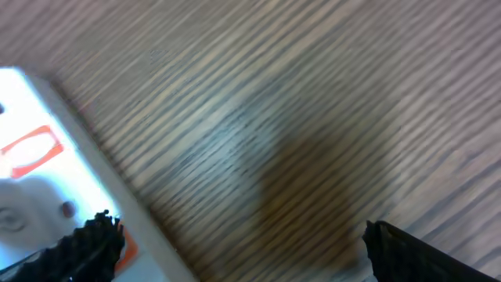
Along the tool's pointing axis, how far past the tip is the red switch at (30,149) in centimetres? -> 2.2 centimeters
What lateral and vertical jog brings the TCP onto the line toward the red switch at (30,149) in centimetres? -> 9.1 centimeters left, then 2.4 centimeters up
